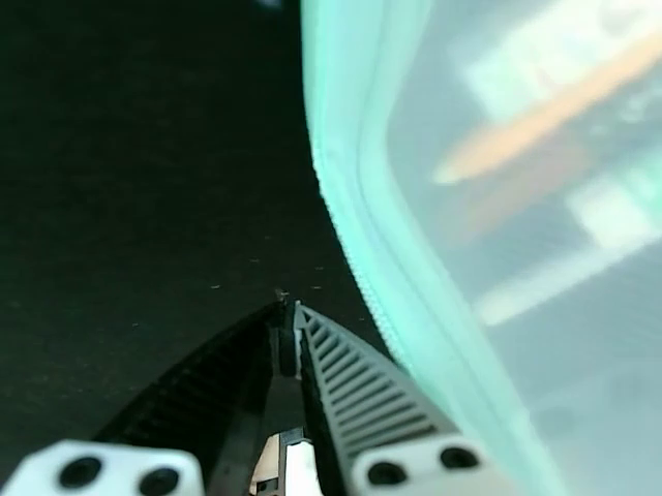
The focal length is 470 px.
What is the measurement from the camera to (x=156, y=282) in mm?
150

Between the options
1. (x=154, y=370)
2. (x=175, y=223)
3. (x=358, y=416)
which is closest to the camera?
(x=358, y=416)

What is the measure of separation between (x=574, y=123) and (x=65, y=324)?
0.170m

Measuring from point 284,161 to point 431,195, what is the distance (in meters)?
0.044

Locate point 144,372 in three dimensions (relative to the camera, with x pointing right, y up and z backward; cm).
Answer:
(-7.4, -5.1, -18.5)

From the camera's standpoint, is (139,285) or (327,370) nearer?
(327,370)

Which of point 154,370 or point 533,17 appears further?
point 154,370

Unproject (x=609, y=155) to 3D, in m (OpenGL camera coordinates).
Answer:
(0.077, 0.024, -0.129)

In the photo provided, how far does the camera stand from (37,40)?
9.7 centimetres

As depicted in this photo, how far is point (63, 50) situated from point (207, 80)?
0.097 ft

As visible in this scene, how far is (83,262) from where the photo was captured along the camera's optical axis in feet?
0.463

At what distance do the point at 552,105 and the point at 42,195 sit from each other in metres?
0.133

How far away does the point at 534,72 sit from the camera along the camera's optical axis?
0.363ft

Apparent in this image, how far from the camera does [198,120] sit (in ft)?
0.366

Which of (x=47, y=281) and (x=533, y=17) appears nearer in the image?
(x=533, y=17)

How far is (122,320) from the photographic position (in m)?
0.162

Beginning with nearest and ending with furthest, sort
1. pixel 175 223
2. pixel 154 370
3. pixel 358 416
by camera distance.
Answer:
pixel 358 416
pixel 175 223
pixel 154 370

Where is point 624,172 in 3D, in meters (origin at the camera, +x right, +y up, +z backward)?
(0.083, 0.020, -0.133)

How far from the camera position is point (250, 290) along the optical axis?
0.157 meters

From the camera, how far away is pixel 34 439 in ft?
0.711

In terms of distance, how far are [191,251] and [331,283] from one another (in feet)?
0.146

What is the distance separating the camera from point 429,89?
0.366 feet

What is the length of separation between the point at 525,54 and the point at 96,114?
10.0 cm
